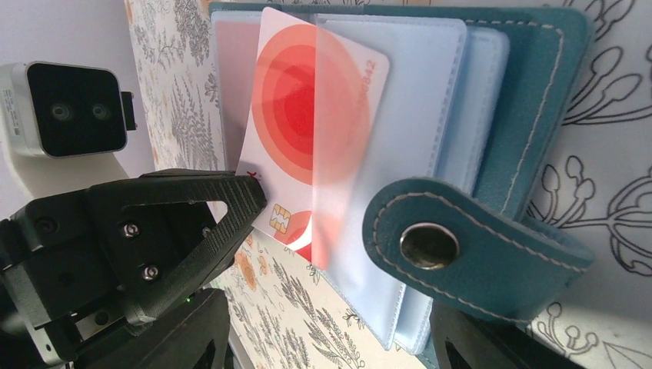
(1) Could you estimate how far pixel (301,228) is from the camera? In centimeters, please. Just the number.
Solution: 13.0
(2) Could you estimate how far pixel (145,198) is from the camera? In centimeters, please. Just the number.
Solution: 14.4
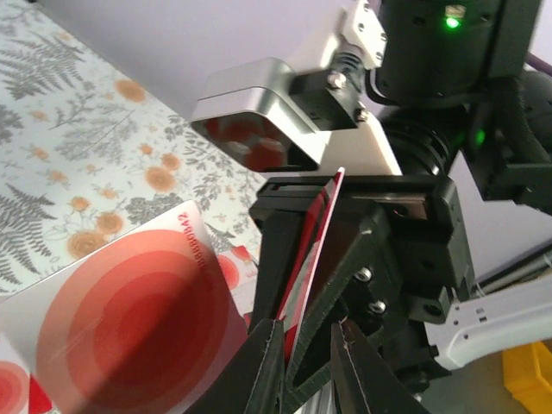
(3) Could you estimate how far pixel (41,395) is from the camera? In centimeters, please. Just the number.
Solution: 33.2
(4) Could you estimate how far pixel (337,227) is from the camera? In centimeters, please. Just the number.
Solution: 14.6
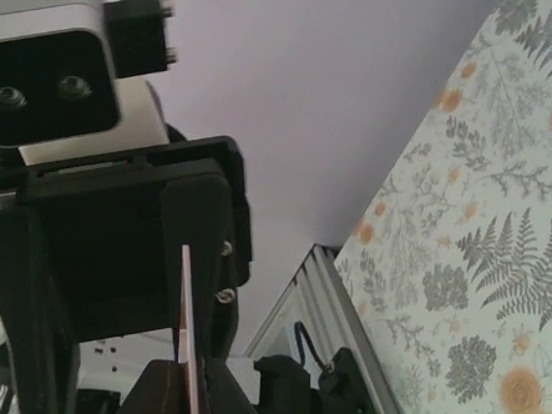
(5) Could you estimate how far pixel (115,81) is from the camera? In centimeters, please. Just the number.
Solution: 14.5
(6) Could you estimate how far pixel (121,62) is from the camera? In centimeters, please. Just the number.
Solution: 15.1
